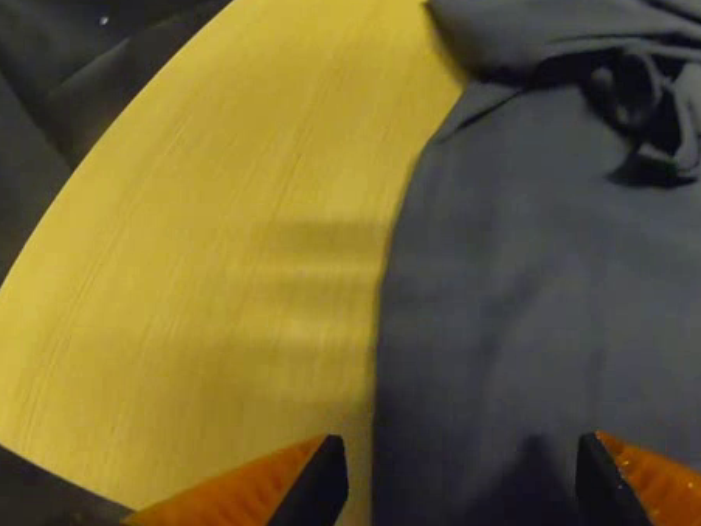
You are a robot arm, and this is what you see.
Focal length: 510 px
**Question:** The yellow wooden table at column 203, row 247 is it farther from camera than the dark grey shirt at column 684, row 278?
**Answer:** Yes.

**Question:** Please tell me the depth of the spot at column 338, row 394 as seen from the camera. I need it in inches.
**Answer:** Depth: 7.7 in.

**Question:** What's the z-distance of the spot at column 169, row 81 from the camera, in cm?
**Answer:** Approximately 40.0 cm.

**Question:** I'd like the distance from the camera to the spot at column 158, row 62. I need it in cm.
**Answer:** Depth: 66.9 cm.

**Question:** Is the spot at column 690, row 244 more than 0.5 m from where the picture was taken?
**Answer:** No.

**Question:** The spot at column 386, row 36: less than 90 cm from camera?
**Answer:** Yes.

